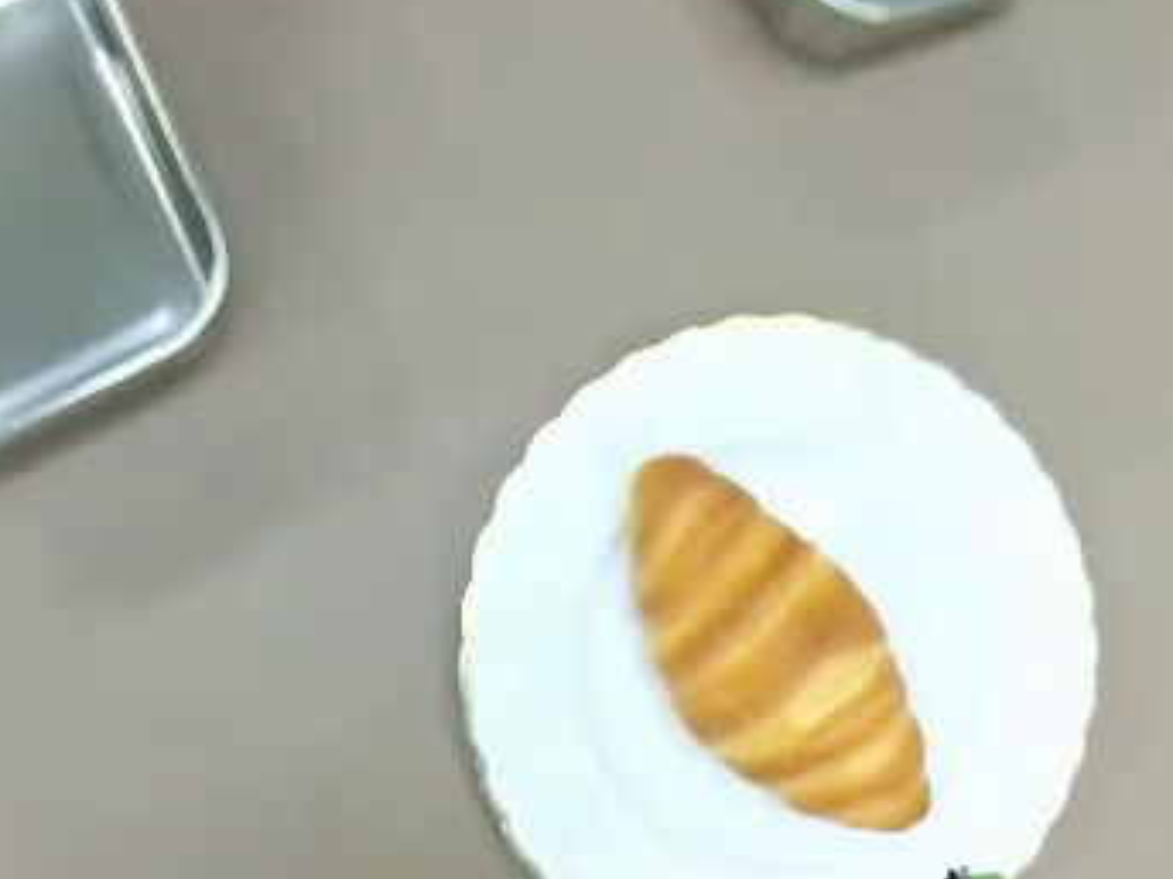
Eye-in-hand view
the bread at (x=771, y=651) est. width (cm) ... 6.7
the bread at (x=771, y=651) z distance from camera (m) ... 0.367
